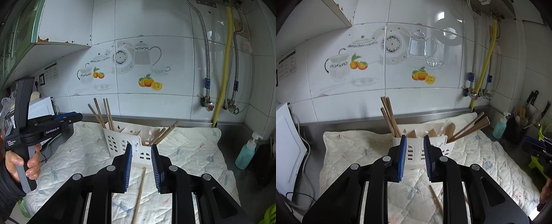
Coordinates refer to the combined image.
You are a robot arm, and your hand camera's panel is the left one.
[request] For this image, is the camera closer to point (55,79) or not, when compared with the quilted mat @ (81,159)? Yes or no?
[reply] No
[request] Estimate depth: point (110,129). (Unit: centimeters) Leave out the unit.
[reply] 41.4
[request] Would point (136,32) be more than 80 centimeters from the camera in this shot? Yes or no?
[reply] No
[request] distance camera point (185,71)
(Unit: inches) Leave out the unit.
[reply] 16.1
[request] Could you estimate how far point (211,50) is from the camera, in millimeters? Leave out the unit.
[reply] 341
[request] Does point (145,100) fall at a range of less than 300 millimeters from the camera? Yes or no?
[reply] No
